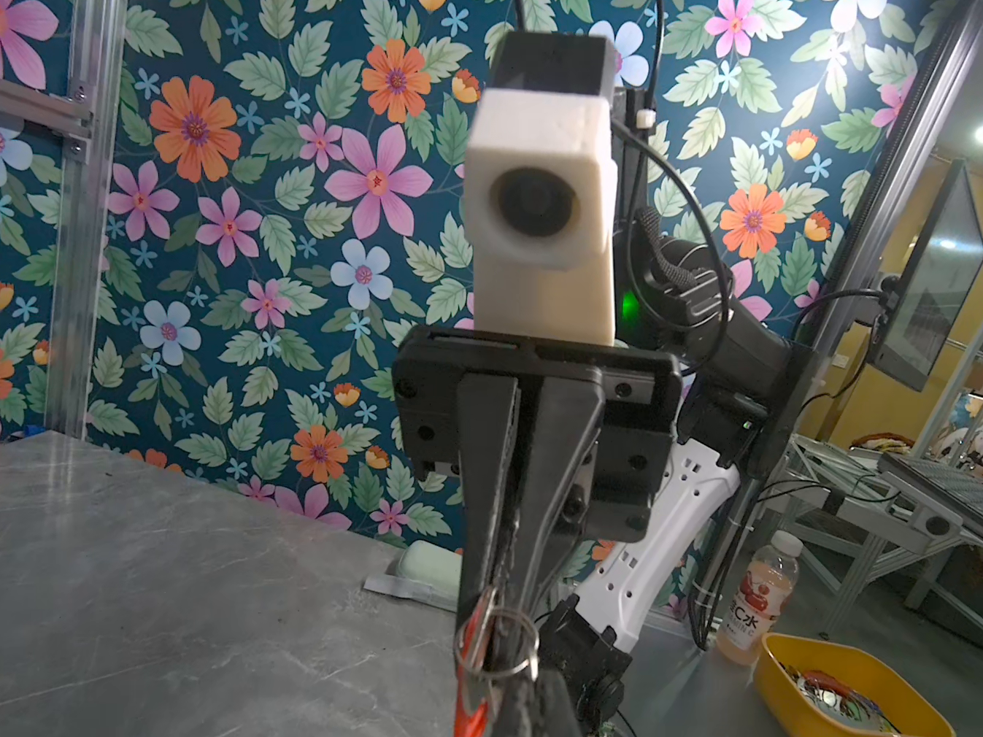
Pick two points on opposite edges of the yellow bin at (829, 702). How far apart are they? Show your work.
Physical size ≈ 25.8 cm
Endpoints: (756, 688), (950, 727)
Apparent size = √((950 - 756)² + (727 - 688)²) = 198 px
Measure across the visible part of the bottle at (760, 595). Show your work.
Physical size ≈ 19.9 cm
Endpoints: (729, 659), (791, 535)
Apparent size = √((791 - 729)² + (659 - 535)²) = 139 px
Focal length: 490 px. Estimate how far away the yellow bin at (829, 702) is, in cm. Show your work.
Depth = focal length · physical size / apparent size = 490 · 25.8 / 198 = 63.8 cm
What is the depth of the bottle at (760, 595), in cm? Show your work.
Depth = focal length · physical size / apparent size = 490 · 19.9 / 139 = 70.2 cm
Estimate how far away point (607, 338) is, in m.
0.177
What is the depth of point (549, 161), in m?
0.110
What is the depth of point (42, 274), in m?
0.655
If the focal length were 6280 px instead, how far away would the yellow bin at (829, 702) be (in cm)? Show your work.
Depth = focal length · physical size / apparent size = 6280 · 25.8 / 198 = 818.3 cm
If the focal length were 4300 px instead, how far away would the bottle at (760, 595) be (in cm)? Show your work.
Depth = focal length · physical size / apparent size = 4300 · 19.9 / 139 = 615.6 cm
